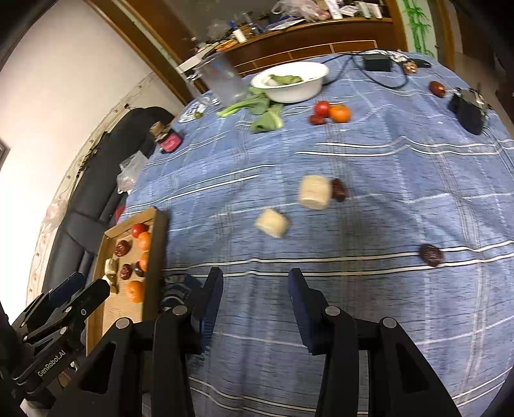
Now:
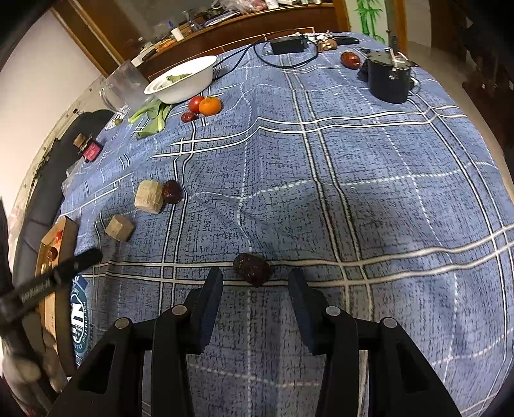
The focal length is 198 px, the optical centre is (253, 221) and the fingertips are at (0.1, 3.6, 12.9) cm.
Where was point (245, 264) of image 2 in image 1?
[431, 251]
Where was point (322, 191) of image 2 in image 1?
[457, 202]
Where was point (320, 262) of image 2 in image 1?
[466, 248]
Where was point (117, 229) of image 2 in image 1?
[280, 222]
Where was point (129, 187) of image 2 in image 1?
[274, 179]
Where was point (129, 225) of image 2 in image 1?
[285, 220]
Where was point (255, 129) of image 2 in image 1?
[402, 145]
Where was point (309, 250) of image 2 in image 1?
[460, 240]
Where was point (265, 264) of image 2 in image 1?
[439, 251]
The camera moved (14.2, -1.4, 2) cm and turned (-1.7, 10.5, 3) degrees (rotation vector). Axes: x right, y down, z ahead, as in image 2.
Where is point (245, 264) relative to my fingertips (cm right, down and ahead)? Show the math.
Same point in image 1: (431, 251)
Lens distortion: too large to triangulate
Estimated depth ≈ 13.1 cm
Right of the camera = (x − centre x) × depth ÷ focal length = (245 − 253) × 13.1 ÷ 198 = -0.5 cm
Down from the camera = (y − centre y) × depth ÷ focal length = (264 − 221) × 13.1 ÷ 198 = 2.8 cm
From the fingertips = (right, down, depth) − fingertips = (-0.5, 2.8, 13.1) − (0.1, 3.6, 12.9) = (-0.6, -0.8, 0.2) cm
Is that point where the fingertips would close? yes
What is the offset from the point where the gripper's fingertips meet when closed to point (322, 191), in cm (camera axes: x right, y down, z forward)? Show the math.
Same point in image 1: (457, 202)
Lens distortion: too large to triangulate
Estimated depth ≈ 14.1 cm
Right of the camera ≈ 5.1 cm
Down from the camera ≈ -2.2 cm
From the fingertips = (right, down, depth) − fingertips = (5.1, -2.2, 14.1) − (0.1, 3.6, 12.9) = (5.0, -5.8, 1.2) cm
Is that point where the fingertips would close? no
